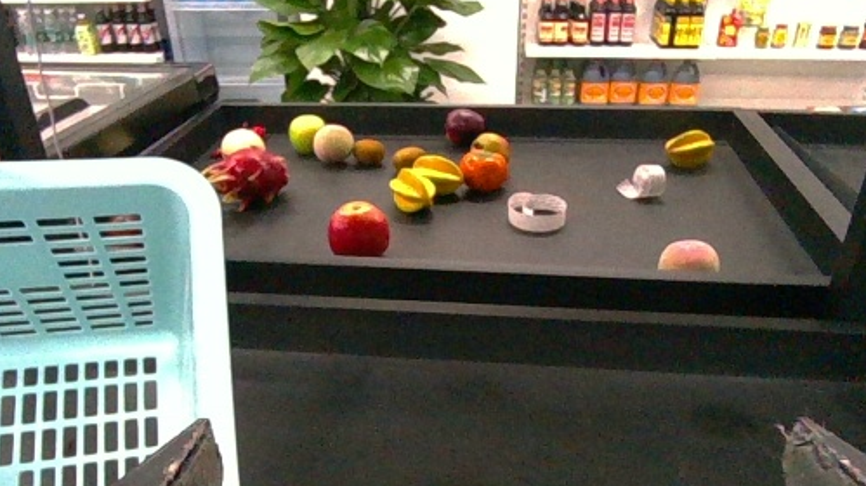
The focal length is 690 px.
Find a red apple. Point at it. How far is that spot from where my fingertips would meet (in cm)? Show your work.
Where the fingertips would meet: at (485, 436), depth ≈ 10.0 cm
Red apple: at (358, 229), depth ≈ 104.3 cm
Ahead = object depth − fingertip depth = 104.3 − 10.0 = 94.3 cm
Right of the fingertips ≈ -11.7 cm
Down from the fingertips ≈ -10.0 cm
Distance = √(ahead² + right² + down²) = √(94.3² + (-11.7)² + (-10.0)²) = 95.5 cm
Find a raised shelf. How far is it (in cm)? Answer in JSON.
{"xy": [570, 247], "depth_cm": 109.0}
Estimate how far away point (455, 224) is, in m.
1.167
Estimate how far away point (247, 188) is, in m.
1.214
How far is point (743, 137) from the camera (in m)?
1.379
